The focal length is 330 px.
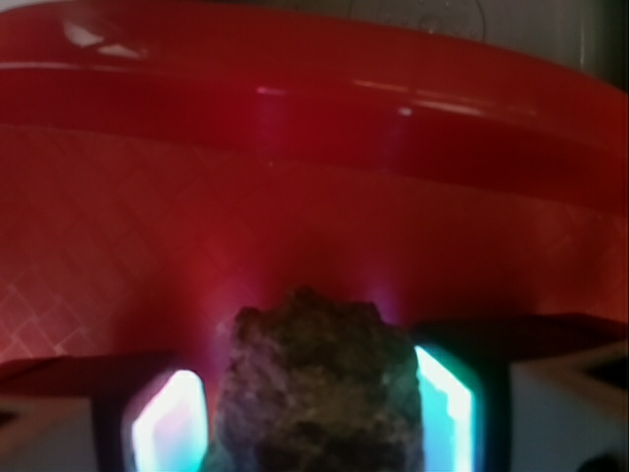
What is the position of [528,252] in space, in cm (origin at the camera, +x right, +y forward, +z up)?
(4.7, 6.4, -0.2)

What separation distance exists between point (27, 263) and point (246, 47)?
6.8cm

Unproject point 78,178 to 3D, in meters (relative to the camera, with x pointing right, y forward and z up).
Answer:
(-0.047, 0.066, 0.013)

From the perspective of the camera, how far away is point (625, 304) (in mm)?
65

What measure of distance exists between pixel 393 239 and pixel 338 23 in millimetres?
39

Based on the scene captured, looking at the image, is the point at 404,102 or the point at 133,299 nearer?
the point at 404,102

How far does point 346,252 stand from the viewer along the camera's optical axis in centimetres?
6.6

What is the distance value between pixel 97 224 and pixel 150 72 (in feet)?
0.116

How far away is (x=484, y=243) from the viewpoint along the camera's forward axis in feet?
0.211

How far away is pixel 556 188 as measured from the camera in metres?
0.059

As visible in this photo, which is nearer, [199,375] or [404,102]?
[404,102]

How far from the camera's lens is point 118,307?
0.231 feet

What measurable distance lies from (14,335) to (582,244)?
132mm

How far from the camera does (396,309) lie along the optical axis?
0.221 ft

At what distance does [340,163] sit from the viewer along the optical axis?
0.063 m

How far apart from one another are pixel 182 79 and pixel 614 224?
89 millimetres

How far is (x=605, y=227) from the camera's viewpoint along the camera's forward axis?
6.2 centimetres

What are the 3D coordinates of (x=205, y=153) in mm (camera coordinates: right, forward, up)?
(-19, 64, 17)

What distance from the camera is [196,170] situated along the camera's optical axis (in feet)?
0.212
